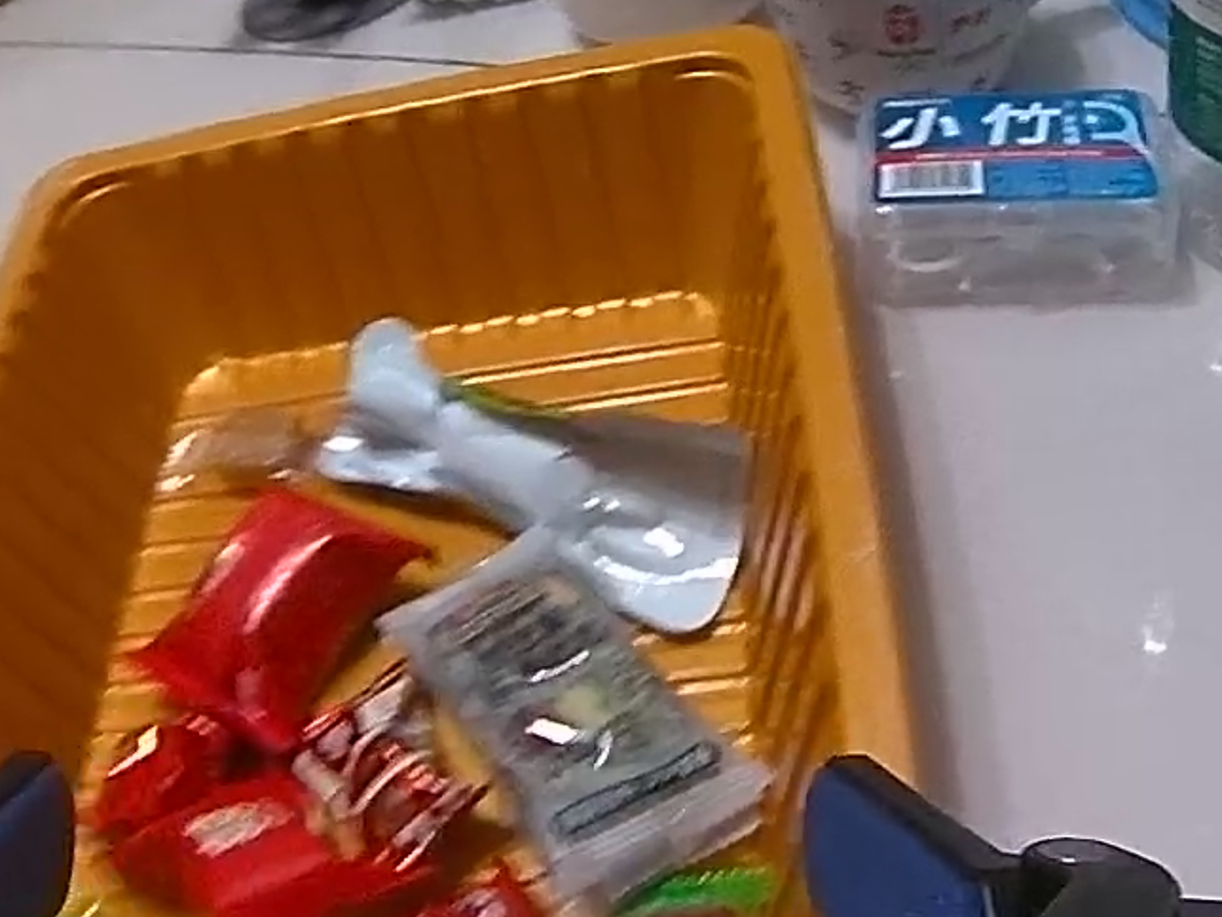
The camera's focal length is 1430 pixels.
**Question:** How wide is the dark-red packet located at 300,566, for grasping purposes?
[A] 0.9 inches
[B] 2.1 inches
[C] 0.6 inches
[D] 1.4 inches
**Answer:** D

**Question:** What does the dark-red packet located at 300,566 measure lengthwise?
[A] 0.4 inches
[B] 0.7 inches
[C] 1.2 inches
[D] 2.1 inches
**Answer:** D

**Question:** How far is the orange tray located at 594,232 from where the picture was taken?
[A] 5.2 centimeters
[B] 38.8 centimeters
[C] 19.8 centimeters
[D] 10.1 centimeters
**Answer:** B

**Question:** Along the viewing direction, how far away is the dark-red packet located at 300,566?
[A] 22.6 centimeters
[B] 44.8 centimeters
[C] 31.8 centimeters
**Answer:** C

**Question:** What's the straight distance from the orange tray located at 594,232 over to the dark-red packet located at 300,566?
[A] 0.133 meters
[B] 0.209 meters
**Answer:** A

